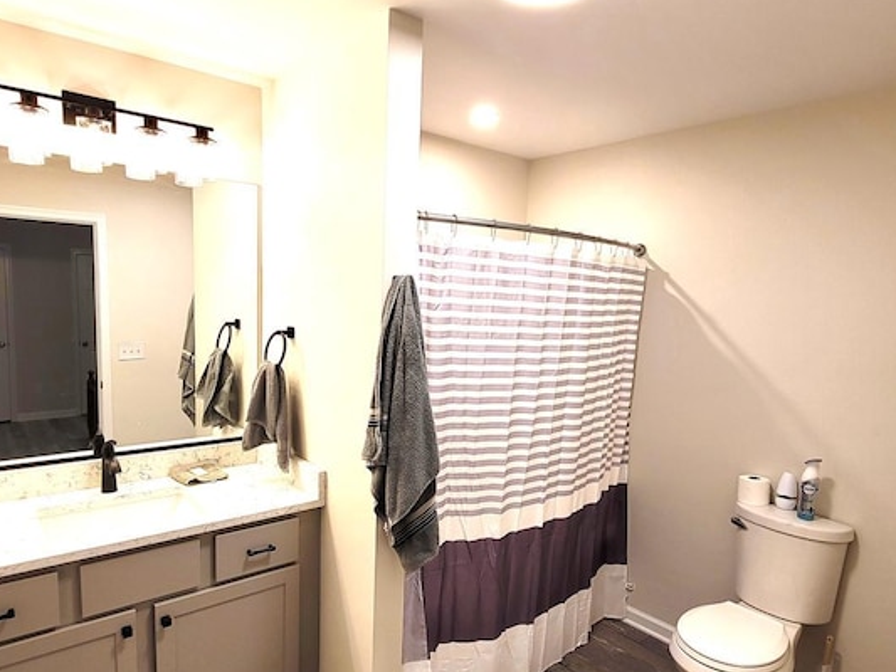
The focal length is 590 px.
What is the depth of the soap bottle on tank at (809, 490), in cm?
229.3
